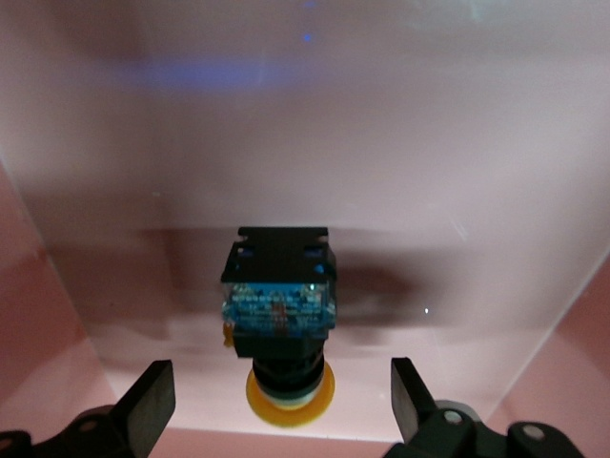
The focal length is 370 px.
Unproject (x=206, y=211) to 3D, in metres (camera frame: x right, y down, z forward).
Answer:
(-0.036, -0.007, 0.133)

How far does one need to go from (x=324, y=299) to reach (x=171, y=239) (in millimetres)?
66

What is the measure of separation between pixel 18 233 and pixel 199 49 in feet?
0.327

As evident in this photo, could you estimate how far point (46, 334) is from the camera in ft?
0.512

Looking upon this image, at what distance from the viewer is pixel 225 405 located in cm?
21.8

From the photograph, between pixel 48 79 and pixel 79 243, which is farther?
pixel 79 243

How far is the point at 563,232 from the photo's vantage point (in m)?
0.131

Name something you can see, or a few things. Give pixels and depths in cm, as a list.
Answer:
- pink tray [448,181]: 12.1 cm
- button [280,305]: 11.6 cm

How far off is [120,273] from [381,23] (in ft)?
0.441

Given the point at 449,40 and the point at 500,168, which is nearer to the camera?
the point at 449,40

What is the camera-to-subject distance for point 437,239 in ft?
0.447

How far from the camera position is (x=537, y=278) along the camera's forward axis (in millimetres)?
145

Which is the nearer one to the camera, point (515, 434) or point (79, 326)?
point (515, 434)

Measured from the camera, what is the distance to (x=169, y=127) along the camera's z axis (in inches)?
4.50

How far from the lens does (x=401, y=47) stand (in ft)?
0.321

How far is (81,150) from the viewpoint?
0.120 metres

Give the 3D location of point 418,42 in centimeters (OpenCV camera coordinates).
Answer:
(3.0, -5.0, 9.7)

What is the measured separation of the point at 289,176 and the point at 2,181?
0.327 feet
